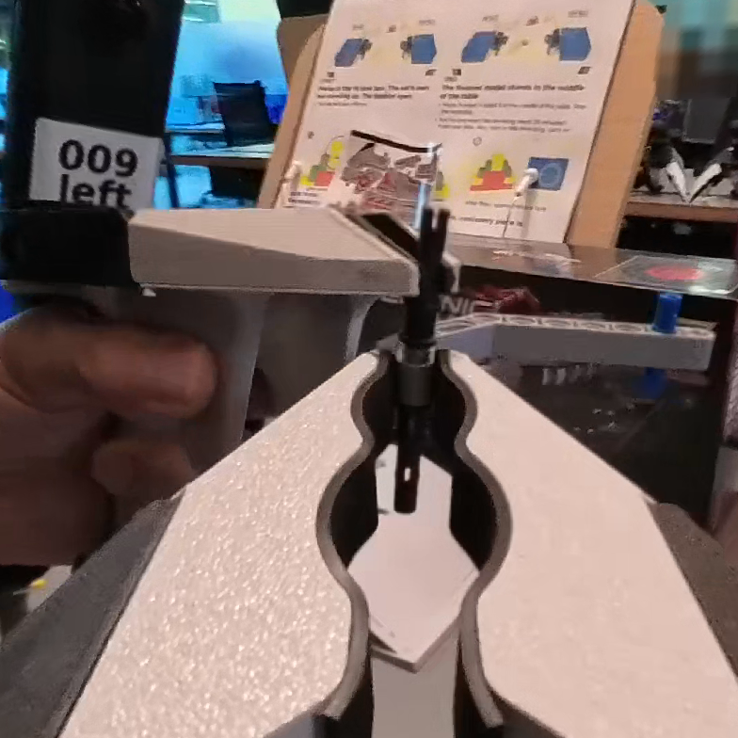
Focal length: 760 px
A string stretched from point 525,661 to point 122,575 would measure 4 cm.
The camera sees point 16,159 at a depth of 24 cm.
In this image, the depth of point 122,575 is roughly 8 cm.
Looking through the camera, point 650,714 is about 6 cm away.
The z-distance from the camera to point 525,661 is 7 cm.
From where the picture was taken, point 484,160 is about 58 cm away.
